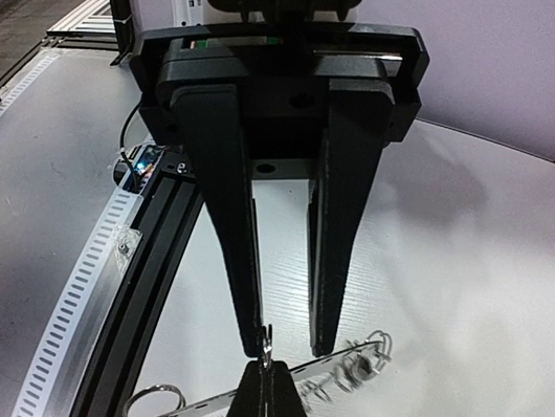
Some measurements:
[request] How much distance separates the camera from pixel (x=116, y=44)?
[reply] 68.2 cm
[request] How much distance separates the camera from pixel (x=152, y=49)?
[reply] 10.5 cm
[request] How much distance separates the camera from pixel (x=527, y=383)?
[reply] 35.2 cm
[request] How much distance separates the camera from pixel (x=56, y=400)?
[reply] 30.0 cm
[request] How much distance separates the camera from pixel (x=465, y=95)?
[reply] 60.5 cm
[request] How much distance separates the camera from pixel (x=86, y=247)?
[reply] 41.2 cm
